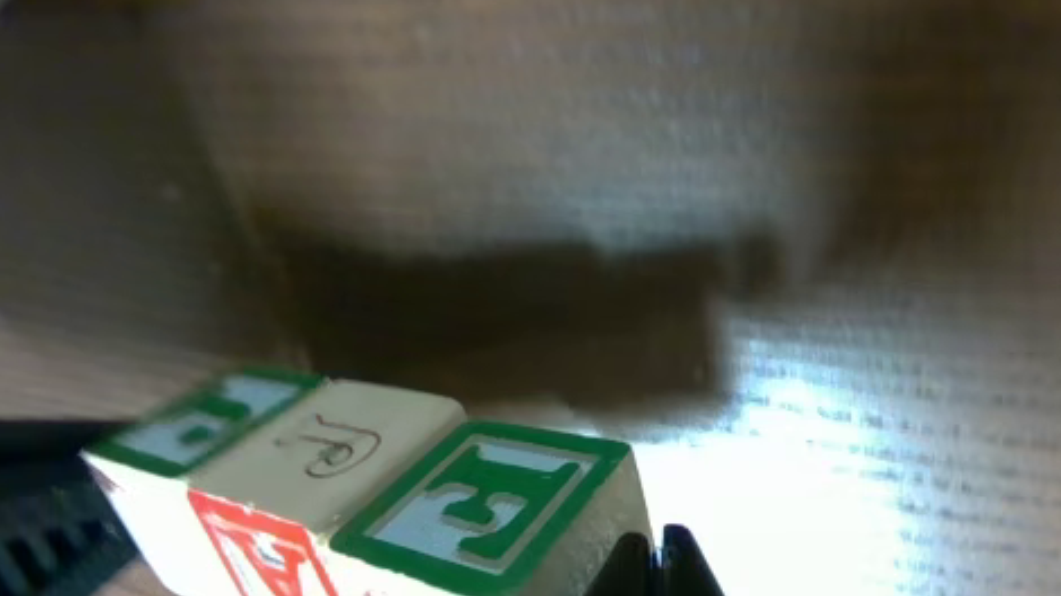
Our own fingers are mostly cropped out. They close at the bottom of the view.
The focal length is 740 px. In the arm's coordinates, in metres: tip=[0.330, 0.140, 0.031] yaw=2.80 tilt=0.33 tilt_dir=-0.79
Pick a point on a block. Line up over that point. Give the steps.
Block: at (468, 554)
Going straight down, the gripper lands at: (702, 451)
Offset right in the image ≈ -0.018 m
Offset up in the image ≈ 0.008 m (as if seen from straight overhead; perspective puts the point's pixel below the landing spot)
Image right, in the arm's axes = (cos(yaw), sin(yaw)) = (cos(2.80), sin(2.80)) = (-0.942, 0.335)
Image up, in the arm's axes = (-sin(yaw), cos(yaw)) = (-0.335, -0.942)
Move = offset right × image right + offset up × image up = -0.018 × (-0.942, 0.335) + 0.008 × (-0.335, -0.942) = (0.014, -0.014) m
New position = tip + move = (0.330, 0.140) + (0.014, -0.014) = (0.344, 0.126) m
Distance to move = √(0.014² + (-0.014)²) = 0.01980 m
Lined up before the move (within 0.02 m)? 0.01980 < 0.02, so yes
